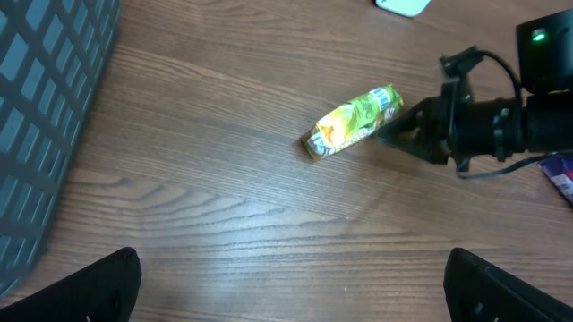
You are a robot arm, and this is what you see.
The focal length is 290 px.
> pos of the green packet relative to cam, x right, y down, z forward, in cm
7.7, -4.6, 35.3
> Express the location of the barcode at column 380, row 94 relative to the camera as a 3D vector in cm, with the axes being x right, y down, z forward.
12.2, -8.8, 38.0
